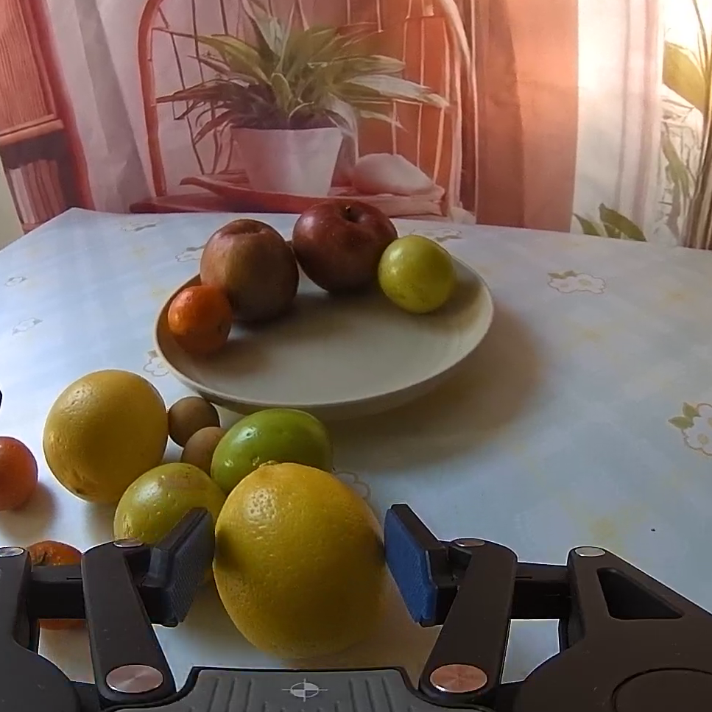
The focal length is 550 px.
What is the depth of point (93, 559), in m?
0.091
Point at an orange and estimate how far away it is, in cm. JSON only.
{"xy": [1, 467], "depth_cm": 23.0}
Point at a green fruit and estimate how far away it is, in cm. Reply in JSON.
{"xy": [272, 434], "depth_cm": 20.3}
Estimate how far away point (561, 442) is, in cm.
23.6
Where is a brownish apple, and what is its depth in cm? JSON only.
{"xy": [247, 258], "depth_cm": 31.6}
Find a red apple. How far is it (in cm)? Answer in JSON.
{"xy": [342, 238], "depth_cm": 32.8}
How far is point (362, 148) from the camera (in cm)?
56.1
